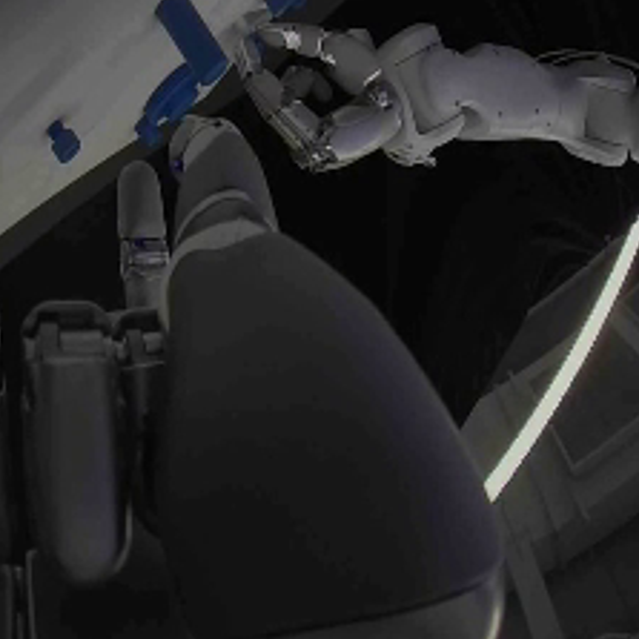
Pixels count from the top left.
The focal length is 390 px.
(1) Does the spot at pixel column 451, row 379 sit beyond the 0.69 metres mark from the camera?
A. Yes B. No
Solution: A
